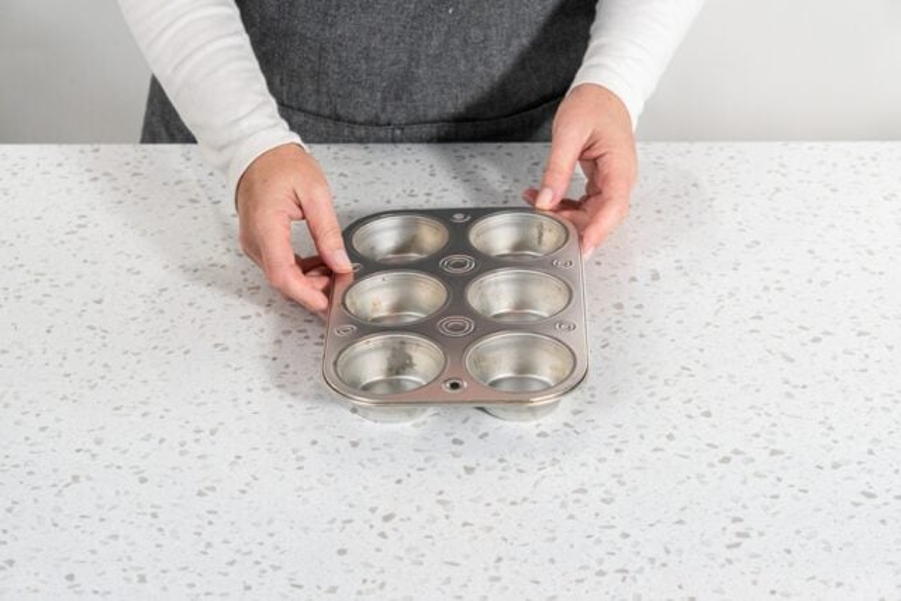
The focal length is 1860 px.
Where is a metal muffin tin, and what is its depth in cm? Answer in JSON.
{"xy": [459, 313], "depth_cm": 131.6}
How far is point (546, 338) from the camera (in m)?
1.29
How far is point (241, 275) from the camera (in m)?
1.42
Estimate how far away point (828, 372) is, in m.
1.30
